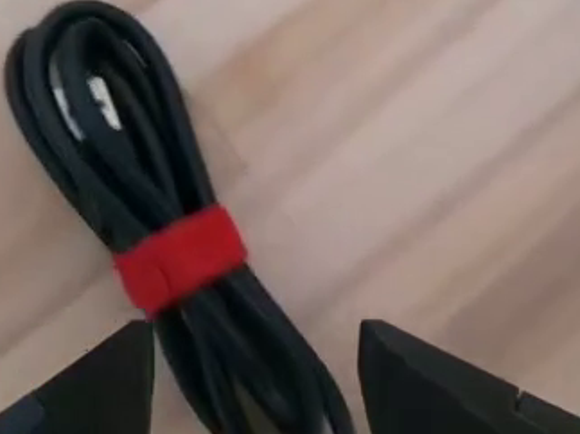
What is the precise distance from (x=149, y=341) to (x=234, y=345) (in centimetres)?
3.3

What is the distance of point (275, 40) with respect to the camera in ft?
0.520

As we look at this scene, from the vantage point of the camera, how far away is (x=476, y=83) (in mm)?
173

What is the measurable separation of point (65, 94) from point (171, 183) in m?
0.031

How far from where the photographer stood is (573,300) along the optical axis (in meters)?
0.172

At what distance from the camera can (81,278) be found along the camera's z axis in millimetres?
137

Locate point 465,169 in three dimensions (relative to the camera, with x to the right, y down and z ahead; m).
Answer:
(0.047, -0.013, 0.168)

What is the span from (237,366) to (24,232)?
6.2 cm

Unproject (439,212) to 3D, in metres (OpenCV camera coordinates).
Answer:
(0.039, -0.001, 0.165)

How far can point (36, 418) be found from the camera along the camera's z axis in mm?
64

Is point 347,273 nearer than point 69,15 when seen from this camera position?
No

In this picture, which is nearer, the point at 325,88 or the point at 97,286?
the point at 97,286

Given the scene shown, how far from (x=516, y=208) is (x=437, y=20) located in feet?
0.186

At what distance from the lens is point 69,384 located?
0.073 m

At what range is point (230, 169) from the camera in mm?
151

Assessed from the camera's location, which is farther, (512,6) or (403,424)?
(512,6)

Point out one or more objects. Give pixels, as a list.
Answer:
- red band [180, 259]
- black USB cable [106, 119]

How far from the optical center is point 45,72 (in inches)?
5.02
